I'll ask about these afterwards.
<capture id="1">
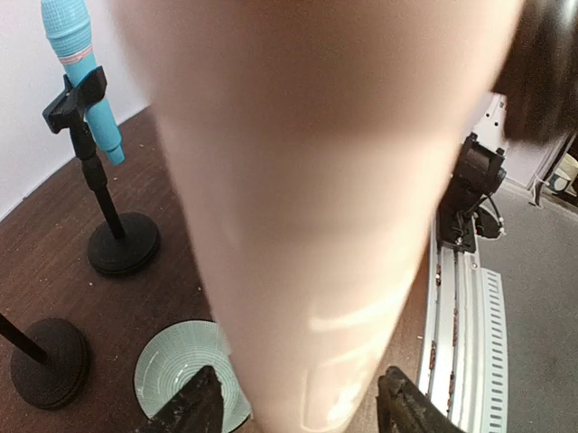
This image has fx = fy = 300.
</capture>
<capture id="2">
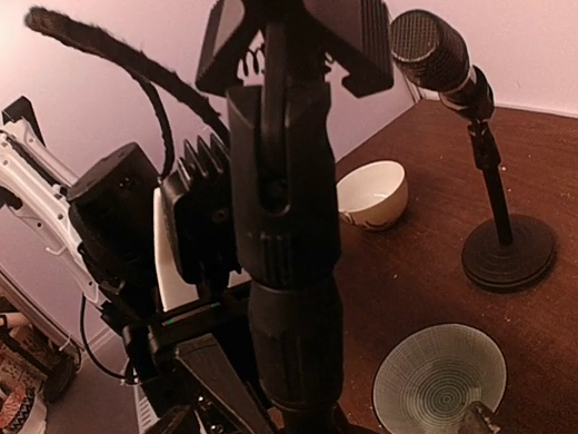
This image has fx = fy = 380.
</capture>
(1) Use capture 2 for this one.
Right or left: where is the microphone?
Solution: right
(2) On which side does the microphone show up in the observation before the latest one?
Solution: left
